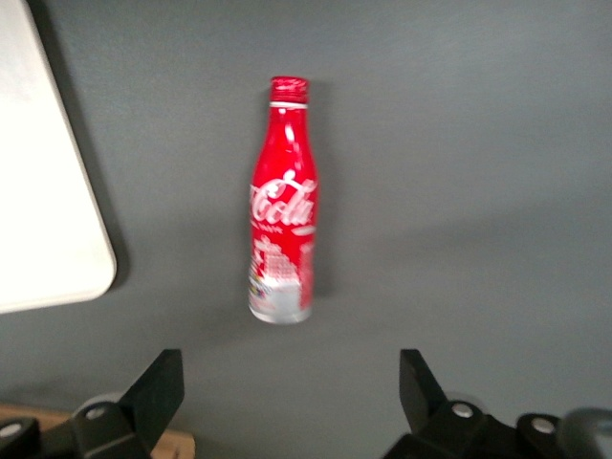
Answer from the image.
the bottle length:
7.2 inches
